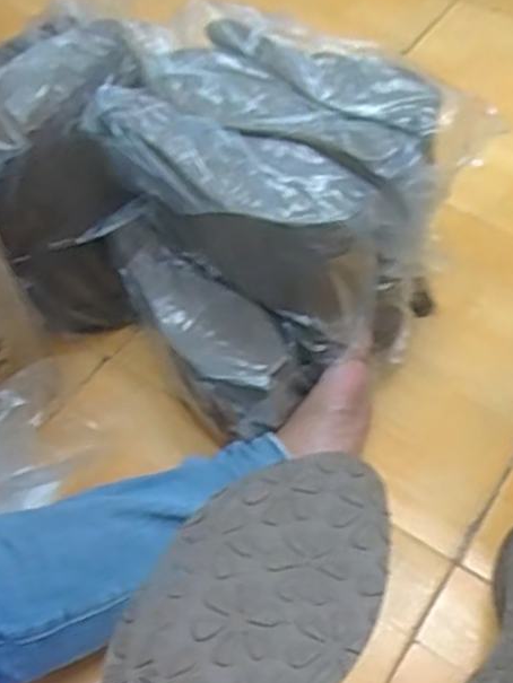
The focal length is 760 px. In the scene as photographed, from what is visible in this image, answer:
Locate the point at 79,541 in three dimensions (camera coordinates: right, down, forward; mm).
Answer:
(-134, 153, 575)

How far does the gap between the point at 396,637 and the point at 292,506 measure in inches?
14.30

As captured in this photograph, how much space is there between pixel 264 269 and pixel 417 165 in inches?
5.98

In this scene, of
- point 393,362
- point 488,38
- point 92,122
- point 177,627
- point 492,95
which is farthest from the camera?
point 488,38

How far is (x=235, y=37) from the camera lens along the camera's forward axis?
2.315 ft

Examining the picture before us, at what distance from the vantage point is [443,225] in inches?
34.29

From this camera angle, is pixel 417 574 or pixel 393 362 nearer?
pixel 417 574

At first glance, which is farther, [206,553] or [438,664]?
[438,664]

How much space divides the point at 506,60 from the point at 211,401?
27.97 inches

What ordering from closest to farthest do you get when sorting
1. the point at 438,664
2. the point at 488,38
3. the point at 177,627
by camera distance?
the point at 177,627, the point at 438,664, the point at 488,38

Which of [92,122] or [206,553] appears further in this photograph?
[92,122]

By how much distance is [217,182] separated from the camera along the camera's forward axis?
1.966 feet

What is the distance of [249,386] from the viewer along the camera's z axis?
0.629m

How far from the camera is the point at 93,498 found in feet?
1.978

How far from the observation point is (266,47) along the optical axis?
27.00 inches

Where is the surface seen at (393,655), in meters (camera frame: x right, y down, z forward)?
(0.114, 0.262, 0.608)

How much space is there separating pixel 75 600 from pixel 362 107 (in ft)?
1.498

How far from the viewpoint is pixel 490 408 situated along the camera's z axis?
2.467 feet

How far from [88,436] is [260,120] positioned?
1.064 ft

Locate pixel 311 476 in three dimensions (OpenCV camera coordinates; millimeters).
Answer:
(24, 59, 325)

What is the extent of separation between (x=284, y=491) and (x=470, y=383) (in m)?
0.501

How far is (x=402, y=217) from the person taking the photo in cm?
63.6

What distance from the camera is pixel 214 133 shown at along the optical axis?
2.054ft
